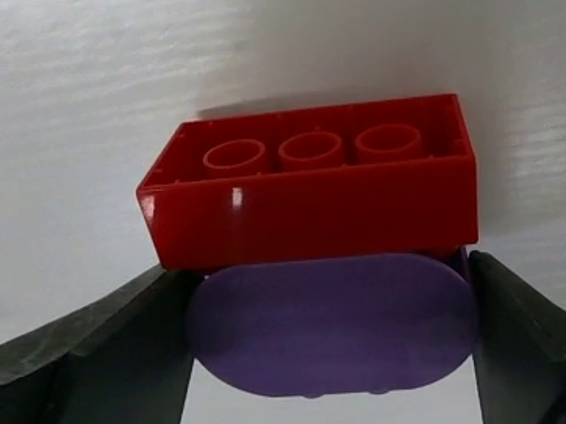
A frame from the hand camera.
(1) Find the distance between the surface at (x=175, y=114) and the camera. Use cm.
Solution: 15.1 centimetres.
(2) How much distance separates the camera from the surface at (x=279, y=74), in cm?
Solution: 14.1 centimetres.
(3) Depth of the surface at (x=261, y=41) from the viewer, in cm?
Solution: 13.7 centimetres.
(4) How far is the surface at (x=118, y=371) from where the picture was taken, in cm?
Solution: 9.9 centimetres.
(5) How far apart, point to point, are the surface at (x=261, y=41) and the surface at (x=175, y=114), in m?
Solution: 0.029 metres.
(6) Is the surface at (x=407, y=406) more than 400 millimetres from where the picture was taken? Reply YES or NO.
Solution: NO.
